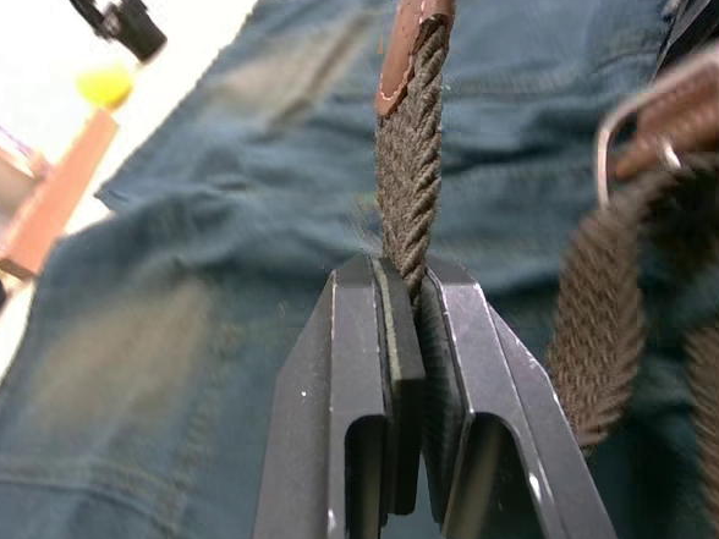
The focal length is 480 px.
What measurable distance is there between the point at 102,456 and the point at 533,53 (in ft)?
1.06

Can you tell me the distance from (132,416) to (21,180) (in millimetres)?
379

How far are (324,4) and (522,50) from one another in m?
0.25

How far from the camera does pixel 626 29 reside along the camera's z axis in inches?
8.69

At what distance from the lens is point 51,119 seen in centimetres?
59.9

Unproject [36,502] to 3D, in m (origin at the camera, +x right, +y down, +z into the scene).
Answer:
(-0.188, 0.136, 0.279)

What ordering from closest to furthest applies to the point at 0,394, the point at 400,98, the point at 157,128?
the point at 400,98 → the point at 0,394 → the point at 157,128

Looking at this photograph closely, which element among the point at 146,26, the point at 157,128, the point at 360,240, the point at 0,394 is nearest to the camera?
the point at 360,240

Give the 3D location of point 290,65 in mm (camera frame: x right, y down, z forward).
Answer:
(-58, -172, 405)

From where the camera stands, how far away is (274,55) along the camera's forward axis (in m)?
0.43

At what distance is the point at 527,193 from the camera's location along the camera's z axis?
20.6cm

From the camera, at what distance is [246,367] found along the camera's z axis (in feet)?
0.82

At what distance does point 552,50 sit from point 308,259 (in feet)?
0.54

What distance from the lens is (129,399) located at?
11.27 inches

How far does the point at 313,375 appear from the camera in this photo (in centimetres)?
6.4

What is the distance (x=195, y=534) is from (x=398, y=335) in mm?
196

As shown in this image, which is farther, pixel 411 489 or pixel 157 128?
pixel 157 128

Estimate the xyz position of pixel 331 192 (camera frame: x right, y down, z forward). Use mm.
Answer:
(-16, -43, 268)

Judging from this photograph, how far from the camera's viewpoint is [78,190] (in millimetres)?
514

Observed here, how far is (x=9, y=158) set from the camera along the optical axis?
1.634 ft

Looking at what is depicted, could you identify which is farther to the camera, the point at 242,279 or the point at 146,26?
the point at 146,26

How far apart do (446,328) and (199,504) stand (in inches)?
7.85
